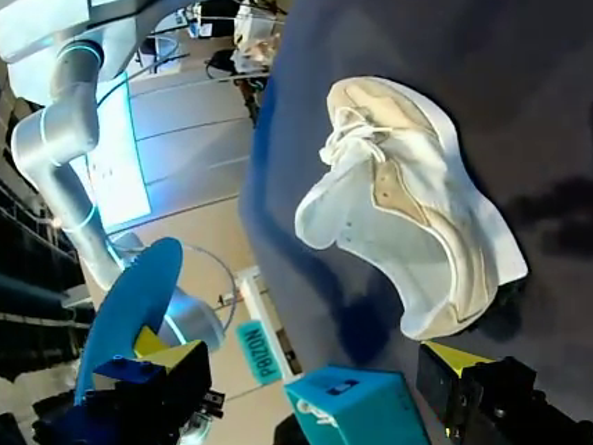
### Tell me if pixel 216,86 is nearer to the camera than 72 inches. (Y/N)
N

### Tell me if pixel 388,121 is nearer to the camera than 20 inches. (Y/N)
Y

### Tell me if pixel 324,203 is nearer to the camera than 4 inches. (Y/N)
N

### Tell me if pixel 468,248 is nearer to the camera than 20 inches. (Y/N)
Y

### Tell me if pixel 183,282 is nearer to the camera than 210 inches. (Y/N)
Y

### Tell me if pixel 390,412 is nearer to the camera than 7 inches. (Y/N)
N

